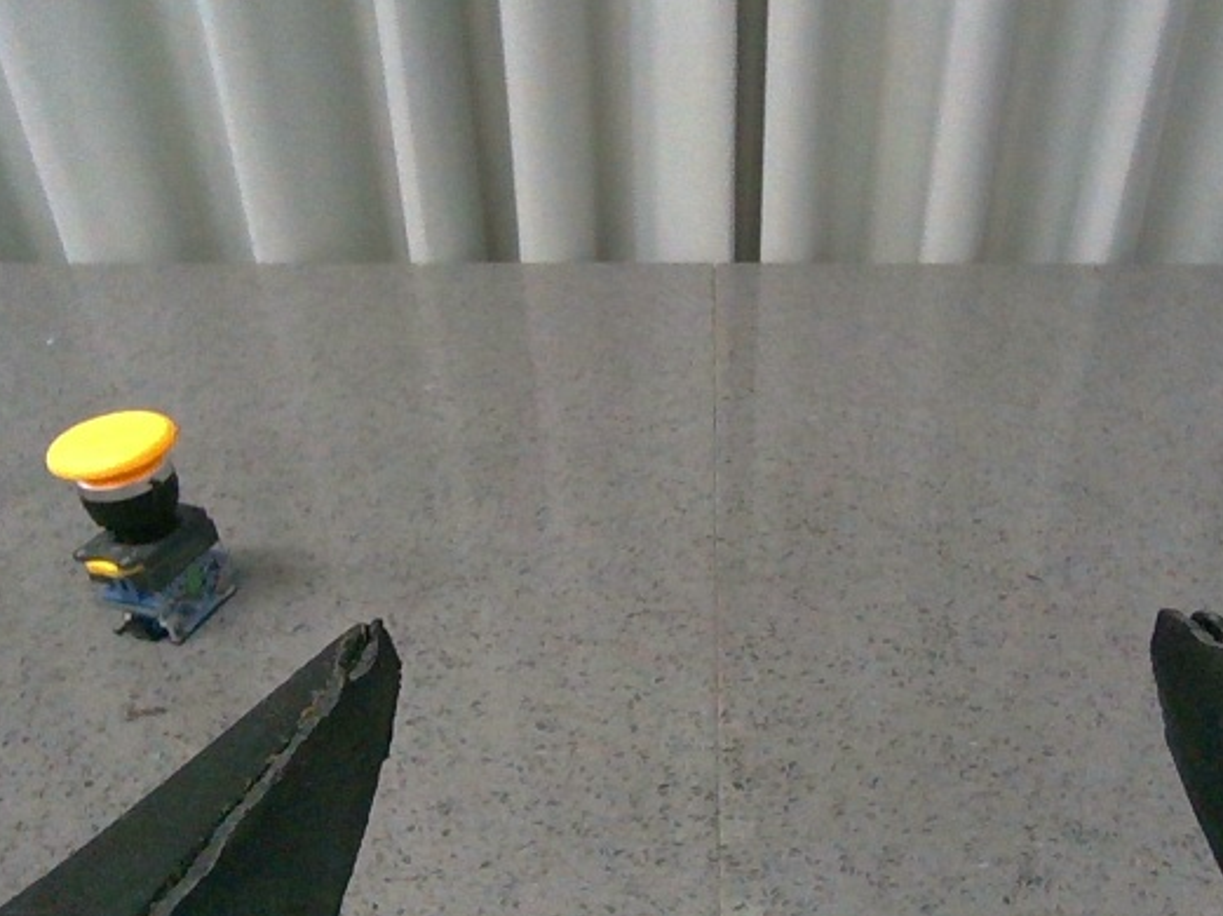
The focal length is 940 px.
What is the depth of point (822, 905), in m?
0.25
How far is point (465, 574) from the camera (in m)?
0.37
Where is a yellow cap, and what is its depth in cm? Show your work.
Location: (109, 449)
Edge pixels: (50, 448), (170, 448)
Apparent span = 170 − 50 = 120 px
Real span ≈ 3.8 cm
Distance = focal length × real span / apparent span = 940 × 3.8 / 120 = 29.8 cm
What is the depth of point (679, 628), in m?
0.35
